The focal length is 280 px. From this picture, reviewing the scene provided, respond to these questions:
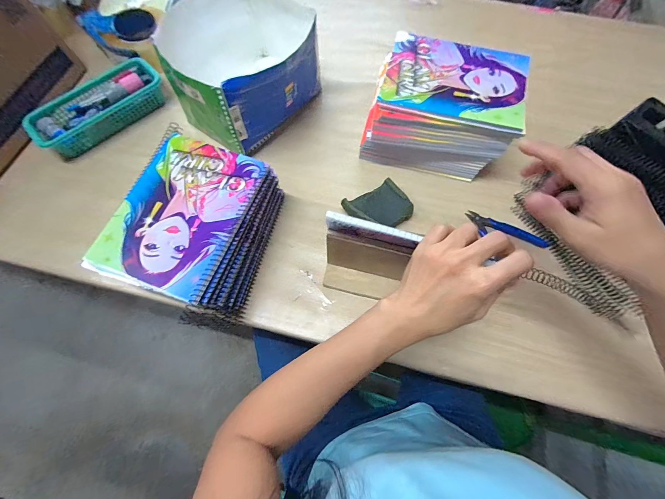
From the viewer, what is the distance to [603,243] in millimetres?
224

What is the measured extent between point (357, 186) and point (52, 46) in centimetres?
63.1

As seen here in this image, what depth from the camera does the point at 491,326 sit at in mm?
406

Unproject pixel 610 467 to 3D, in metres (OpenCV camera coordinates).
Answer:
(0.778, 0.608, 0.793)

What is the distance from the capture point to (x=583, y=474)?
860 millimetres

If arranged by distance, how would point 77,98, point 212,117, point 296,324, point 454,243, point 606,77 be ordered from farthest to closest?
1. point 606,77
2. point 77,98
3. point 212,117
4. point 296,324
5. point 454,243

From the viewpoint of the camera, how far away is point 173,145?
38.7cm

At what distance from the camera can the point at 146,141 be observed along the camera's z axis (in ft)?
1.817

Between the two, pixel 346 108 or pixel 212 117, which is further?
pixel 346 108

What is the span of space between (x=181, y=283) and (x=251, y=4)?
51.1cm

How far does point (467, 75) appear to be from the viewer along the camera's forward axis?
41.5cm

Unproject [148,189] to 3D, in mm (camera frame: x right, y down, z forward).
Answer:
(-234, -76, 360)

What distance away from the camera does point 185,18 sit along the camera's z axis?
50.2cm

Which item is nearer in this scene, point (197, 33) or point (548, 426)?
point (197, 33)

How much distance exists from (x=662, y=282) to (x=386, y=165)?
0.361 m

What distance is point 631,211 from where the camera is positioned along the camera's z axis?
21.8cm

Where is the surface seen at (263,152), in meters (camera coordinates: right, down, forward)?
(-0.127, -0.179, 0.524)

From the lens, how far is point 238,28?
54.8 cm

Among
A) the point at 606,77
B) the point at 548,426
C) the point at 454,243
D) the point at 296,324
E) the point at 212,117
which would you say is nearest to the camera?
the point at 454,243

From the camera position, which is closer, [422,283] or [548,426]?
[422,283]

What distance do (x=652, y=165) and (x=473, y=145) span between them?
10.21 inches

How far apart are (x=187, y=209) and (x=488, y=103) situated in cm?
42.6

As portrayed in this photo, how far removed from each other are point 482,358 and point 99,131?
74.1cm
